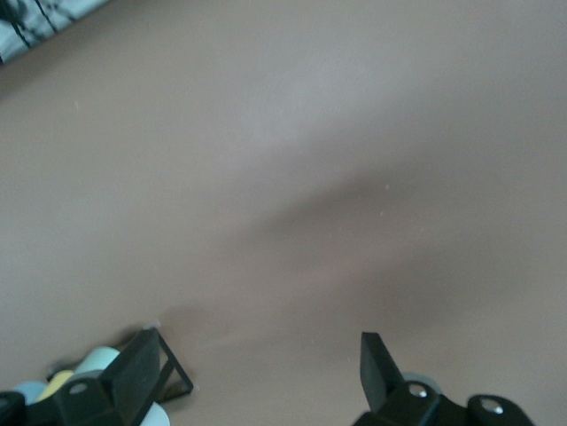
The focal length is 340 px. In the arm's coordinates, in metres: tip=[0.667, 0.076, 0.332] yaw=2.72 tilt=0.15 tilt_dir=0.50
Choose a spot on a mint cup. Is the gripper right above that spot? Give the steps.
Mint cup: at (97, 359)
Where the gripper would land: (297, 201)
Offset right in the picture ≈ -0.267 m
Offset up in the picture ≈ -0.201 m
Picture right, in the arm's axes = (cos(yaw), sin(yaw)) = (cos(2.72), sin(2.72)) = (-0.912, 0.409)
Picture up, in the arm's axes = (-sin(yaw), cos(yaw)) = (-0.409, -0.912)
Move = offset right * picture right + offset up * picture up = -0.267 * (-0.912, 0.409) + (-0.201) * (-0.409, -0.912) = (0.326, 0.074) m
New position = tip + move = (0.667, 0.076) + (0.326, 0.074) = (0.993, 0.150) m
Distance to move = sqrt(0.326^2 + 0.074^2) = 0.334 m
Lined up (within 0.02 m)? 0.334 >= 0.02, so no
